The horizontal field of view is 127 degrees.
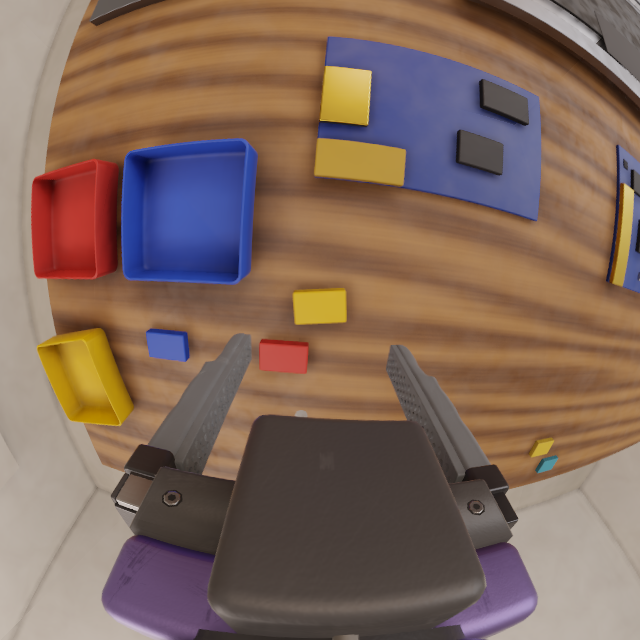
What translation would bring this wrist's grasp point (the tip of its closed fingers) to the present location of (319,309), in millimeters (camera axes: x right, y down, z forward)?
(-1, -30, 138)

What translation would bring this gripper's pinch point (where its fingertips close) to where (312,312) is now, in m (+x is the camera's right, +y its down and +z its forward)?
(-0.008, -0.027, 0.140)

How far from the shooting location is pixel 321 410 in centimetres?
36.6

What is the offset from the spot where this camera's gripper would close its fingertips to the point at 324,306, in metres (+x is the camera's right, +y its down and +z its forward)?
(0.005, -0.033, 0.137)

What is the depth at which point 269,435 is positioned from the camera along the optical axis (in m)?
0.043

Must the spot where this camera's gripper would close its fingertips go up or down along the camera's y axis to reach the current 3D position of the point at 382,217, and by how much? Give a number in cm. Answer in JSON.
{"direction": "up", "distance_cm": 12.8}

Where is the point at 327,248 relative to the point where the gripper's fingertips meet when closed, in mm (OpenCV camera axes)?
(8, -95, 131)

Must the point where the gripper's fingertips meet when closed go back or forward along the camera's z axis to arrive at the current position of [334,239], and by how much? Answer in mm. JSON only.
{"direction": "forward", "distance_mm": 128}

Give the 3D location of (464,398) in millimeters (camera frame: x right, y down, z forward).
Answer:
(205, 112, 364)

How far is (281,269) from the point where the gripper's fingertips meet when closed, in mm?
162

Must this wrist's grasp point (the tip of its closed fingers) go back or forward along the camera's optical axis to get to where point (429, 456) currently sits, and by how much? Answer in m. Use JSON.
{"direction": "back", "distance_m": 0.128}

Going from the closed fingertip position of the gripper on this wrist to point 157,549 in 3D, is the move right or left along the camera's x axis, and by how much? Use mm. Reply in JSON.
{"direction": "left", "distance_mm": 30}

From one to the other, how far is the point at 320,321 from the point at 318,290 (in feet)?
0.110

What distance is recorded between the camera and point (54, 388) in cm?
31.6

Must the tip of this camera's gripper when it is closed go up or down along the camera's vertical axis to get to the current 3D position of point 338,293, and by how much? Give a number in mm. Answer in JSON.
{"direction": "up", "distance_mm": 47}

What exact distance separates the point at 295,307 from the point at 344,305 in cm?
5.2

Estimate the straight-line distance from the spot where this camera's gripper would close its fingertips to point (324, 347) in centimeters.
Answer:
16.9

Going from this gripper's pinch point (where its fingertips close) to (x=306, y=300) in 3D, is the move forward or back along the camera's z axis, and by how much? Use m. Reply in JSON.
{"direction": "forward", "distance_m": 0.135}

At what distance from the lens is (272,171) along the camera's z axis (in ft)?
0.888

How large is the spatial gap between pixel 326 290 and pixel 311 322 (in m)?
0.038
